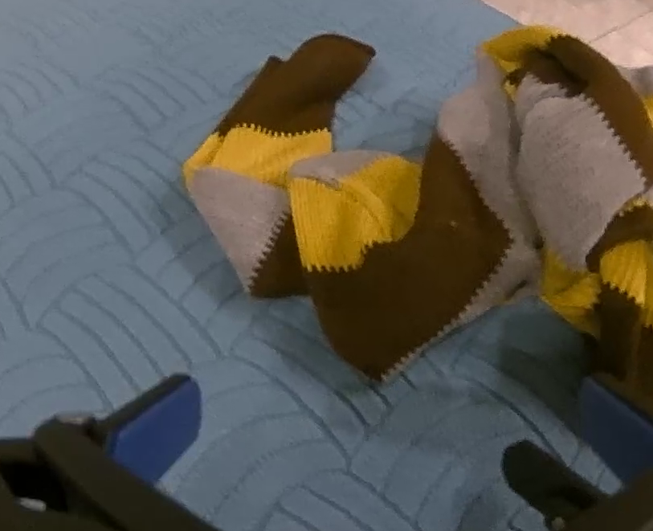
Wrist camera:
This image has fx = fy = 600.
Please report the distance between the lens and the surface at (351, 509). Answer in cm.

27.1 centimeters

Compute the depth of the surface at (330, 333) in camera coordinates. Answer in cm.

30.0 centimeters

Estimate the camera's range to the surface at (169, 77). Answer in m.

0.464 meters

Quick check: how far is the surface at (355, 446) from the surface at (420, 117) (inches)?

9.6 inches

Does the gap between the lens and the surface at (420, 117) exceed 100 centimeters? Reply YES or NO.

NO

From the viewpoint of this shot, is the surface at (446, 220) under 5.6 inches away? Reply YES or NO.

NO

